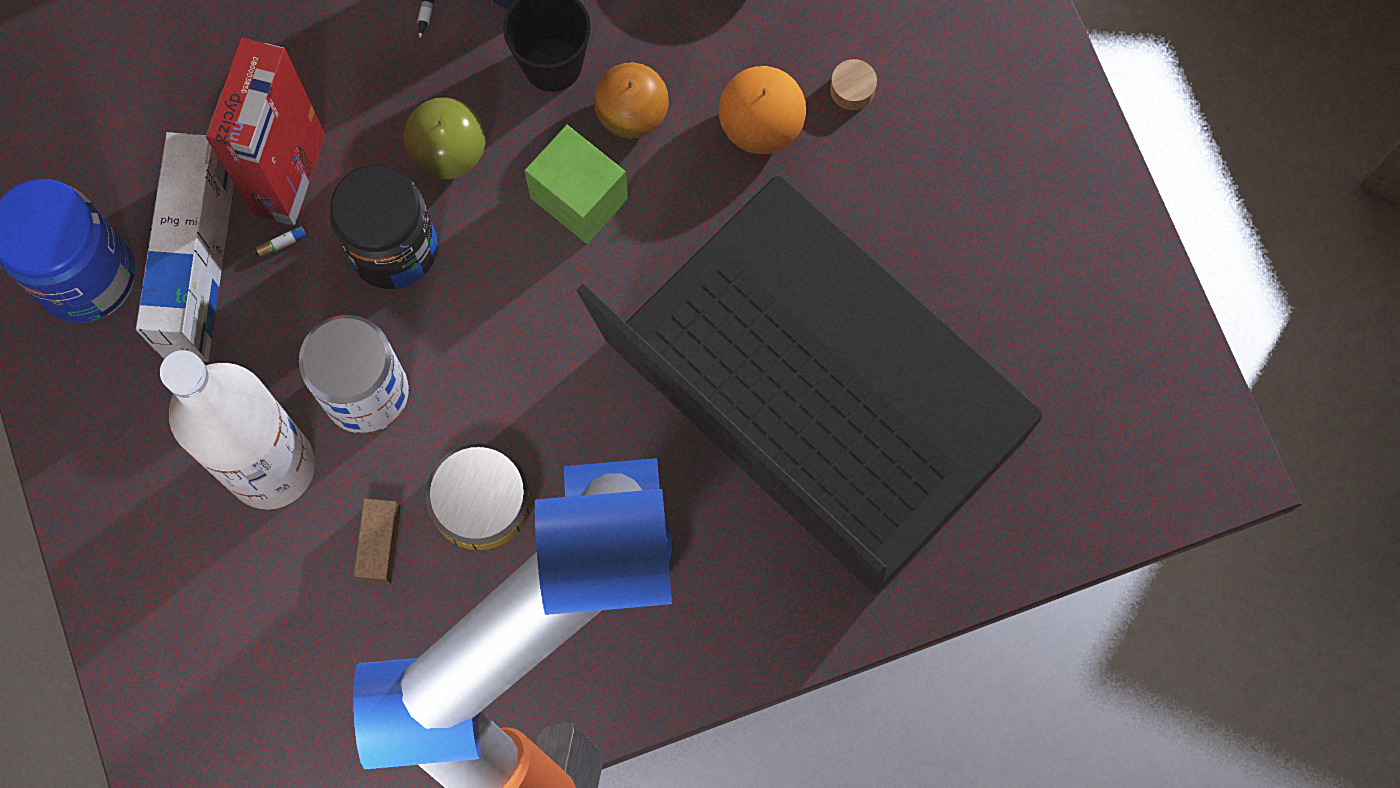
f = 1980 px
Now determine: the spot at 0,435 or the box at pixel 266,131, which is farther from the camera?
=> spot at 0,435
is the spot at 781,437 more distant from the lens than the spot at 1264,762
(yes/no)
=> no
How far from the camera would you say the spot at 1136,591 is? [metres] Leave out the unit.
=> 2.4
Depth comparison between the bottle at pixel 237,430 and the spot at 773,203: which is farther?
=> spot at 773,203
